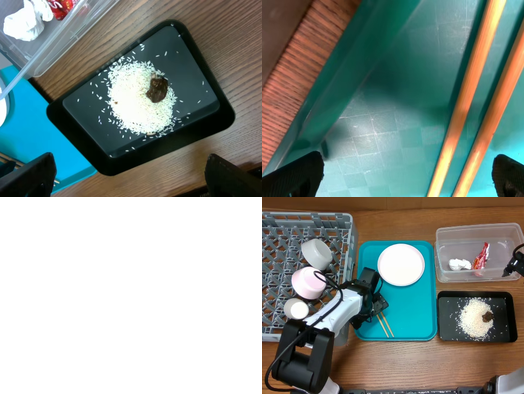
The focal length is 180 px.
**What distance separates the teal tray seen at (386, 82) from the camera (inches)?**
Around 3.4 inches

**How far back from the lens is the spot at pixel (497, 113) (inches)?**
Around 3.4 inches

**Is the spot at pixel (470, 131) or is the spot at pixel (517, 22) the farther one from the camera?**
The spot at pixel (470, 131)

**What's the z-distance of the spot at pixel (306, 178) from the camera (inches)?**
Around 3.3 inches

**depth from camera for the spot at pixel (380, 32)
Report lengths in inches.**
Around 3.0 inches

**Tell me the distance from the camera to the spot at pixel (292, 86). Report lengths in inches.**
Around 3.6 inches

